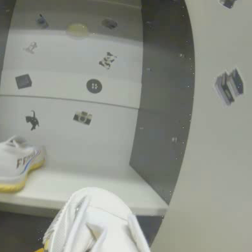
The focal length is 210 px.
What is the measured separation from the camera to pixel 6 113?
18.10 inches

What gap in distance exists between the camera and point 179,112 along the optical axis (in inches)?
13.56

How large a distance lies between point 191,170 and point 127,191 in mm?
123

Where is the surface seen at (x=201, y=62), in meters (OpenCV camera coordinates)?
(0.117, -0.108, 0.283)

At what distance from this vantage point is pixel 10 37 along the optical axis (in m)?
0.455

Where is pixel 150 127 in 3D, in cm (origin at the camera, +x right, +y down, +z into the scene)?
(5.3, 0.1, 45.1)

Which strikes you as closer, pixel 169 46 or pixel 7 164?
pixel 7 164

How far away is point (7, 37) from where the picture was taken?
451 mm

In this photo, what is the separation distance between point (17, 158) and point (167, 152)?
0.242m

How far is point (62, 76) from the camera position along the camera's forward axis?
49.4 cm

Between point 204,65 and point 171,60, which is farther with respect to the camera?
point 171,60

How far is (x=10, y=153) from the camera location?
244 millimetres

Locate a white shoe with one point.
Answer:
(107, 243)

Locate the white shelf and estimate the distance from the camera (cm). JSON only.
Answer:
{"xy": [69, 181], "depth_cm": 33.7}

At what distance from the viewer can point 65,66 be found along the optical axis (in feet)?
1.625

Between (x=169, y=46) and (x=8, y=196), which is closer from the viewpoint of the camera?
(x=8, y=196)

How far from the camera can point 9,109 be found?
461 mm

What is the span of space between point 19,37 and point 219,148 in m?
0.518

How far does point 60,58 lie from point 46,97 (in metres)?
0.123
